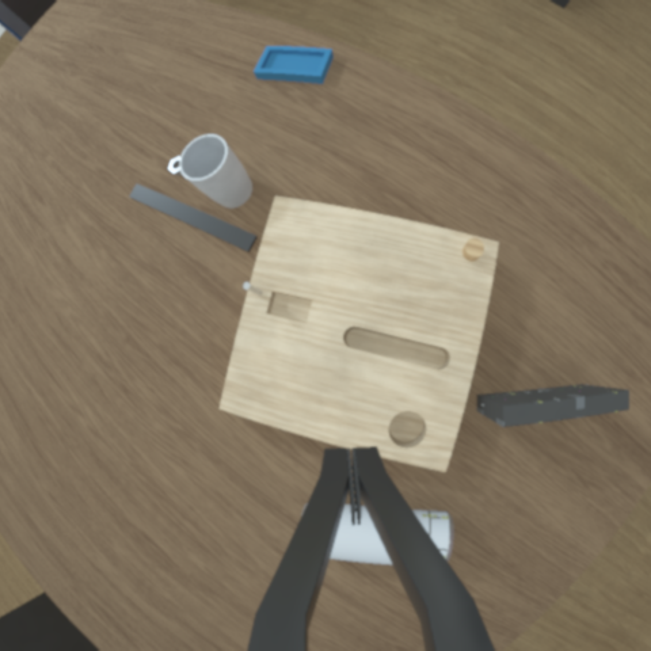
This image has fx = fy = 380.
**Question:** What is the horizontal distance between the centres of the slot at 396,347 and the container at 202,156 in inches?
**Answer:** 9.3

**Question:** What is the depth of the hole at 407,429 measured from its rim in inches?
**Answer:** 1.0

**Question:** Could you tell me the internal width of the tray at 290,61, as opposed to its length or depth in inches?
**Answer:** 1.3

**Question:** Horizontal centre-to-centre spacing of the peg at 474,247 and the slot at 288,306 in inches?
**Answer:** 6.5

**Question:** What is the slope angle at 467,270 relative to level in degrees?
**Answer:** 0

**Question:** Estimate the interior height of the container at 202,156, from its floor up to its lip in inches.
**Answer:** 3.0

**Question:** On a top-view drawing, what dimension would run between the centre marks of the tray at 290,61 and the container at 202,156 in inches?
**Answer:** 7.0

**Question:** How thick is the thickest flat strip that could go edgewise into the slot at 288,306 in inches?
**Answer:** 0.8

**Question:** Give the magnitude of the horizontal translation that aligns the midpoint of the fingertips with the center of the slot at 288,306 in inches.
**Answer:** 4.3

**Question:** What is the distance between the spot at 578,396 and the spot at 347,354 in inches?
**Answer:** 7.5

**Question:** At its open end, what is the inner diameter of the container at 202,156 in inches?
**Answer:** 1.8

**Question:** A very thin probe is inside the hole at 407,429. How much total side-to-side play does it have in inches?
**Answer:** 1.3

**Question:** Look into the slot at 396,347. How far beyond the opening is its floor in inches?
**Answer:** 1.1

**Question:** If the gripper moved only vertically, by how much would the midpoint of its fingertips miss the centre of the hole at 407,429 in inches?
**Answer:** 1.5

